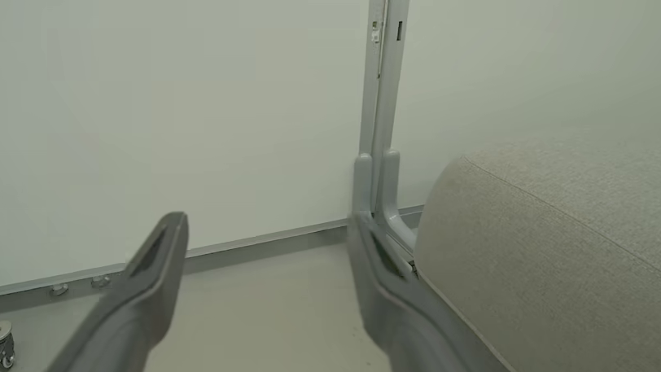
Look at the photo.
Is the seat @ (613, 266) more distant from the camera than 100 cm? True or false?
false
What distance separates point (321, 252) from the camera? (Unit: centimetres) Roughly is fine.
94 cm
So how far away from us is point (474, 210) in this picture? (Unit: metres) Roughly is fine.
0.60 m
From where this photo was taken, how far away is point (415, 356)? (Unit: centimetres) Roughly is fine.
7 cm
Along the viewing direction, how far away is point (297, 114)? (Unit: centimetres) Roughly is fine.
78 cm
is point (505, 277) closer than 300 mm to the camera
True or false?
false
